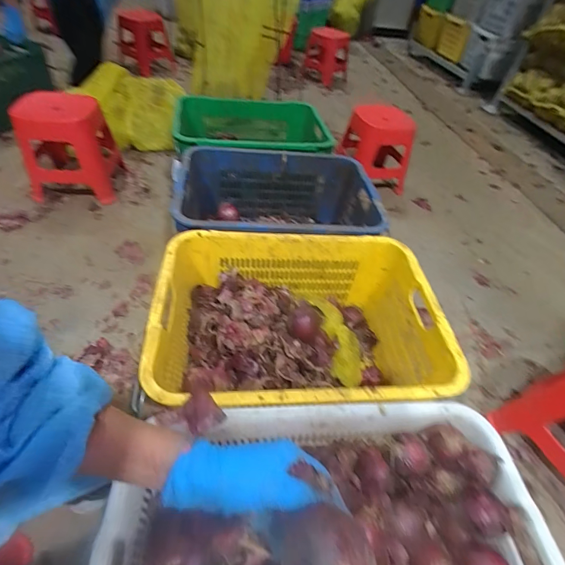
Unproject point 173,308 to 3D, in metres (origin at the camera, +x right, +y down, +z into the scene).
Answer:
(-0.241, 0.057, 0.732)

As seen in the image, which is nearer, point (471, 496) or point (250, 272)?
point (471, 496)

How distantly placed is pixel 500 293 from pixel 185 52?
7.715ft

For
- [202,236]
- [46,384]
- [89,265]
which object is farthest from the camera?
[89,265]

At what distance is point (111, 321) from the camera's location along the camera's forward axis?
975 millimetres

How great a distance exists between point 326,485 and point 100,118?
1459 millimetres

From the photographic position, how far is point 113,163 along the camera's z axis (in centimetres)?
146.1

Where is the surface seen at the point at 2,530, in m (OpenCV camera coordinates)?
(-0.292, 0.259, 0.345)

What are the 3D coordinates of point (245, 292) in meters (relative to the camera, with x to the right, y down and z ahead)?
(-0.093, 0.024, 0.831)

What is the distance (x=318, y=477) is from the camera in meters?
0.304

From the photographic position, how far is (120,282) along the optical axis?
1069 millimetres

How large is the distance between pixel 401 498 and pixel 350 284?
54.1 cm

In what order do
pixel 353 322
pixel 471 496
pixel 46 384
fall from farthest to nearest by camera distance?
pixel 353 322 → pixel 471 496 → pixel 46 384

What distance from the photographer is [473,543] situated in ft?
1.669

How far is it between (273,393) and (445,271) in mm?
968

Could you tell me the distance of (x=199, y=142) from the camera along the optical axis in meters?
1.146

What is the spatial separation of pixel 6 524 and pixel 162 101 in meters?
1.590

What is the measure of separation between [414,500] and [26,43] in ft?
7.989

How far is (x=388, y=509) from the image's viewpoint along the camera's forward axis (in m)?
0.580

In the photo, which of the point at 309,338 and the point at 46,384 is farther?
the point at 309,338

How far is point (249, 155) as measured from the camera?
1.130 m

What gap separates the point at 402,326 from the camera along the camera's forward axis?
33.34 inches

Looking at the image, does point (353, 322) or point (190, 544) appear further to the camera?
point (353, 322)
